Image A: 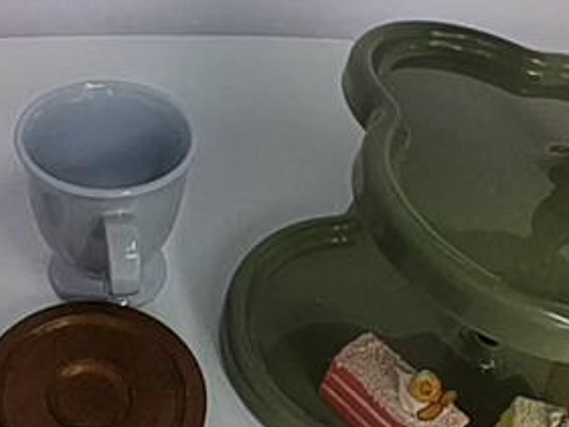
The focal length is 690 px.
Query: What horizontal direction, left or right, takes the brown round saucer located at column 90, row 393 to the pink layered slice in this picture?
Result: right
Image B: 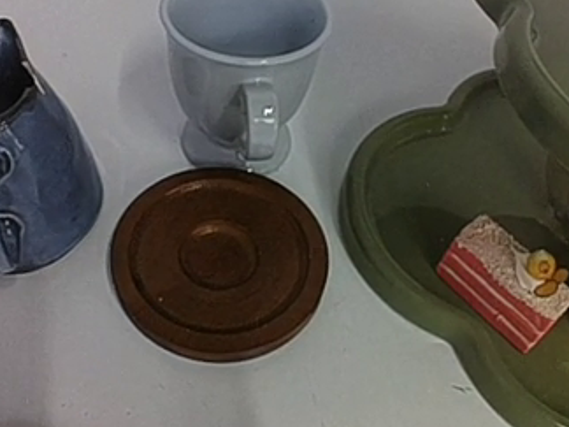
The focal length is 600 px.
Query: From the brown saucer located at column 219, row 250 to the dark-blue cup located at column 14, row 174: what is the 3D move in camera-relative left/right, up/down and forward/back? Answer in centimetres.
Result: 7.8 centimetres to the left, then 3.8 centimetres up, then 6.3 centimetres back
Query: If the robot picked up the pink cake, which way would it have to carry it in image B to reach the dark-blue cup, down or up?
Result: up
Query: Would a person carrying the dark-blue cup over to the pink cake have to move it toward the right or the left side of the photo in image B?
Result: right
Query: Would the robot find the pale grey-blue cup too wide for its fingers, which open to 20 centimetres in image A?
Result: nope
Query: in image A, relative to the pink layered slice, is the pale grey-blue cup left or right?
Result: left
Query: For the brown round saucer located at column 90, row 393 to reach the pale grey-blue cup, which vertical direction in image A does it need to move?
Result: up
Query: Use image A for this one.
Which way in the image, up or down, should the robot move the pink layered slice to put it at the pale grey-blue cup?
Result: up
